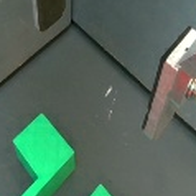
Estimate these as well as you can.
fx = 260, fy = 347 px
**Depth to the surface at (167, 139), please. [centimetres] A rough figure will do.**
35 cm

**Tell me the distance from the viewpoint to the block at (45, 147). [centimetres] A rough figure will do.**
29 cm

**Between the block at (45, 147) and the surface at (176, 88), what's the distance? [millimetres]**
205 mm

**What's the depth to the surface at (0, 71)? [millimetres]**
367 mm

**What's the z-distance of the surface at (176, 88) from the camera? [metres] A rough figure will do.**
0.12 m

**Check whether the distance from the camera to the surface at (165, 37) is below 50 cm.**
Yes

